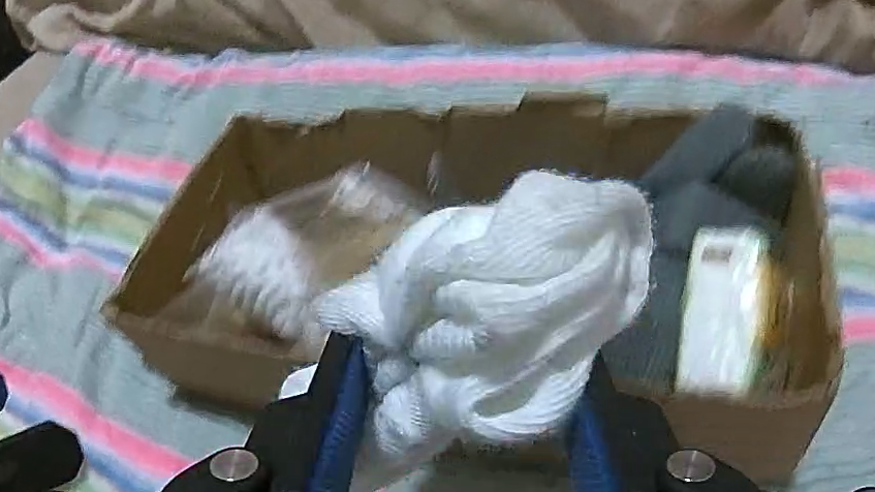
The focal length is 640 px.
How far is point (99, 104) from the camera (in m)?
0.41
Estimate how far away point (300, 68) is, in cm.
40.5
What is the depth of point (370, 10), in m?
0.44
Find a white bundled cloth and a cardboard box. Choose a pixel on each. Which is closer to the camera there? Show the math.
White bundled cloth: at (482, 315), depth ~ 10.3 cm
Cardboard box: at (482, 148), depth ~ 26.8 cm
Depths: 10.3 < 26.8
Closer to the camera: white bundled cloth
